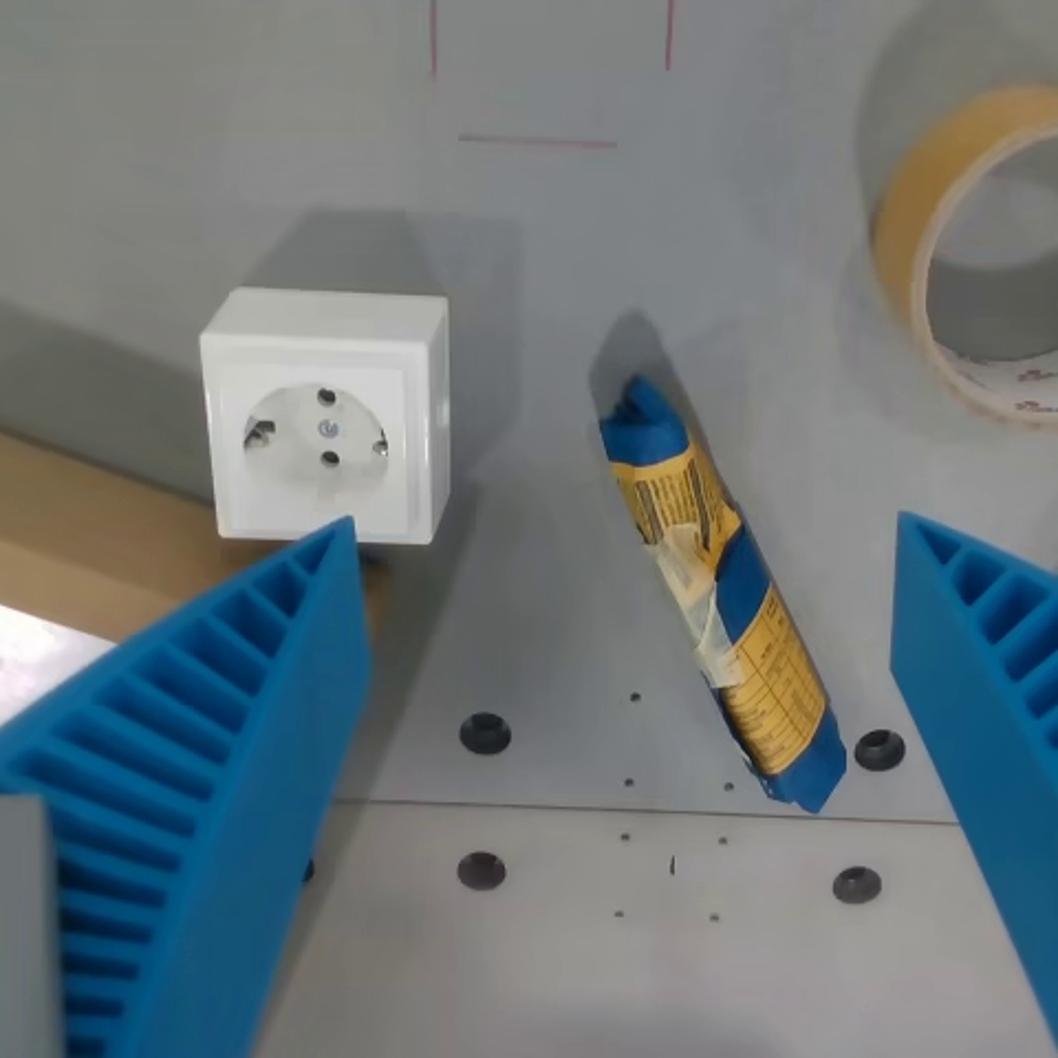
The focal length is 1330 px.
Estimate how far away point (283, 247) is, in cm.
39.1
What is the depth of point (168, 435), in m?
0.42
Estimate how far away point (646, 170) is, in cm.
38.3
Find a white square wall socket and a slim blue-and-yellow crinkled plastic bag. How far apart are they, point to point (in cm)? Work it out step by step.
White square wall socket: at (325, 415), depth ≈ 38.2 cm
Slim blue-and-yellow crinkled plastic bag: at (721, 596), depth ≈ 41.2 cm
Gap in the image plane ≈ 12.8 cm
Depth gap = 41.2 - 38.2 = 3.0 cm
Distance = √(gap in the image plane² + depth gap²) = √(12.8² + 3.0²) = 13.1 cm
